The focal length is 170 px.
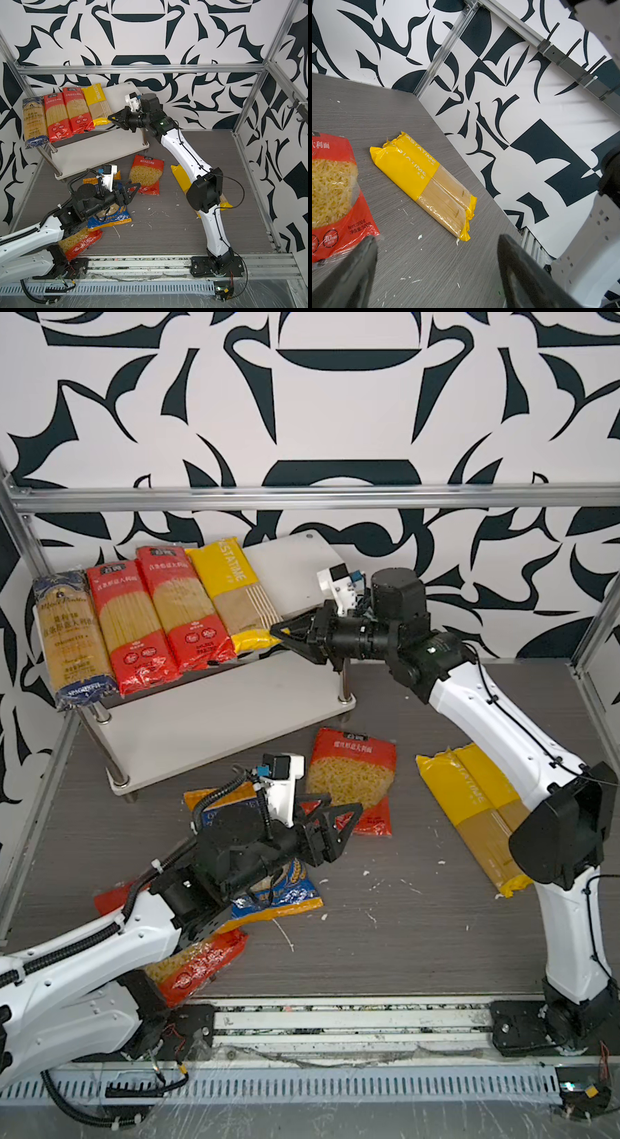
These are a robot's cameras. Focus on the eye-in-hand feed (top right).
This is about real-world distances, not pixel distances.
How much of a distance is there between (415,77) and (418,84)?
0.147ft

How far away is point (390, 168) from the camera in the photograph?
1.258 feet

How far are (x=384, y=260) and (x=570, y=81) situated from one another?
68.7 cm

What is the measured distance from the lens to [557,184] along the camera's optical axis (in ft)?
2.202

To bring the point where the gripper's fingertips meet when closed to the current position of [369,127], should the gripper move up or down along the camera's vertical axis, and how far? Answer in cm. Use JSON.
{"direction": "up", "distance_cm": 11.7}

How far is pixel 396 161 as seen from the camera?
0.398m

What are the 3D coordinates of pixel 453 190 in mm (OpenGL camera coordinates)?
(-39, -99, -505)

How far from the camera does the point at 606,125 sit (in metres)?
0.592

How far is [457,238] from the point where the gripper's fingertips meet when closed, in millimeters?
371

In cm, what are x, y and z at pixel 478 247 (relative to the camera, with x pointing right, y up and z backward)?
(2.8, -22.9, -47.1)

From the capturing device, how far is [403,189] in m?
0.389

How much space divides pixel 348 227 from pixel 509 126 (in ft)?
2.032

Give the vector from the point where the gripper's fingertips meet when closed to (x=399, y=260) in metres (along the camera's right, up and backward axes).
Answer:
(-0.102, -0.130, -0.200)

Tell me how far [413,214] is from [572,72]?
23.93 inches

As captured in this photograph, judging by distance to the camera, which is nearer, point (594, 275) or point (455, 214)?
point (594, 275)

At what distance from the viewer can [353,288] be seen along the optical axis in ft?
0.218

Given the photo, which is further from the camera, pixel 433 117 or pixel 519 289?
pixel 433 117

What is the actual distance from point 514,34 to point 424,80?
1.366 feet

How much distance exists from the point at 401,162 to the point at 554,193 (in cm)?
54.5

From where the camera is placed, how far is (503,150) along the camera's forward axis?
0.735 meters

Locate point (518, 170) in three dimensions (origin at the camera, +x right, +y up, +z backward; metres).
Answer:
(0.193, -0.058, -0.720)

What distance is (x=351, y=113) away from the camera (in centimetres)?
42.1

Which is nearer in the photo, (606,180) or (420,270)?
(606,180)

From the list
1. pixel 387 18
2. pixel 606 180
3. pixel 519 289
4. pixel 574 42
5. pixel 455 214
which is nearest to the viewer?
pixel 519 289

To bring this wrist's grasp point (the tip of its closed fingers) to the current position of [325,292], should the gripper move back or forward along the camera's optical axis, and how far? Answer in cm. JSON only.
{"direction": "back", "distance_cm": 4.3}

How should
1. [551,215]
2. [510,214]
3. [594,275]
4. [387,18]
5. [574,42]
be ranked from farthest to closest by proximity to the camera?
[510,214] > [551,215] > [574,42] > [387,18] > [594,275]

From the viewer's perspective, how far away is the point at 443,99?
820mm
